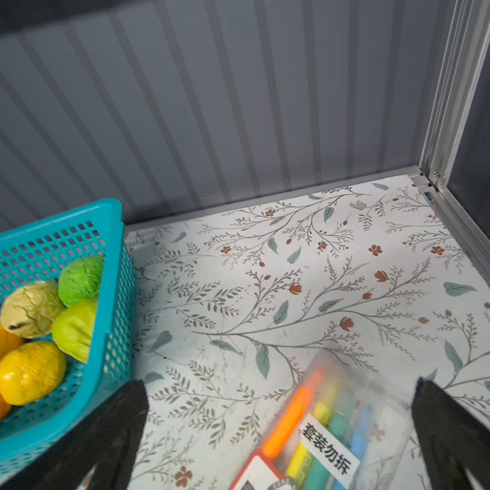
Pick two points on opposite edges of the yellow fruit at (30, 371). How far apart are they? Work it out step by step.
True span ≈ 5.6 cm
Opposite edges: (17, 348), (44, 395)
Span in pixels = sqrt((44 - 17)^2 + (395 - 348)^2) = 54 px
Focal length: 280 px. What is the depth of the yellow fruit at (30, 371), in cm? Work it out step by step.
Depth = focal length * true span / span in pixels = 280 * 5.6 / 54 = 29.0 cm
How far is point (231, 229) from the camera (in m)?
0.44
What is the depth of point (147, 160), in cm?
44.3
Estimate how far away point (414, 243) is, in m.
0.36
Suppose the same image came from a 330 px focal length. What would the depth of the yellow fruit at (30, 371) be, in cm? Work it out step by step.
Depth = focal length * true span / span in pixels = 330 * 5.6 / 54 = 34.2 cm
